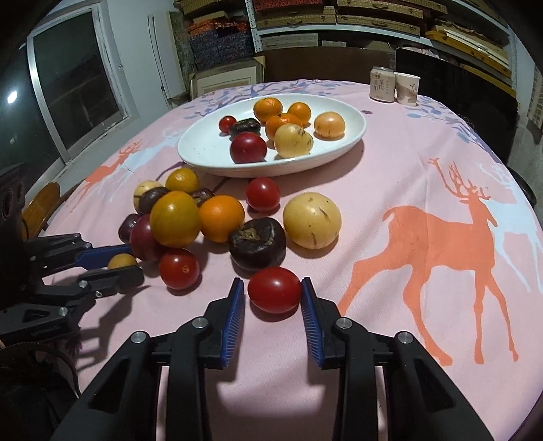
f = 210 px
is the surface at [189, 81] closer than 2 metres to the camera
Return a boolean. True
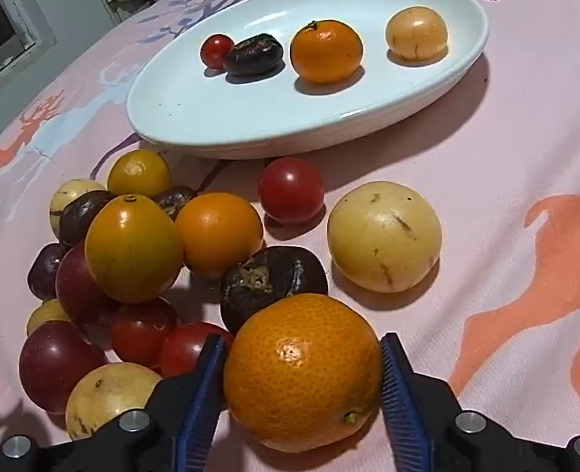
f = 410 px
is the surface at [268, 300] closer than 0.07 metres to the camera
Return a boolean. False
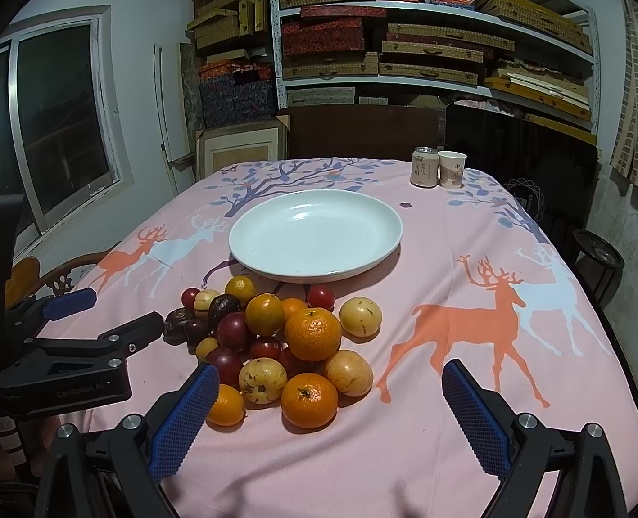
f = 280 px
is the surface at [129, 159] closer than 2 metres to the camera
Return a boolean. True
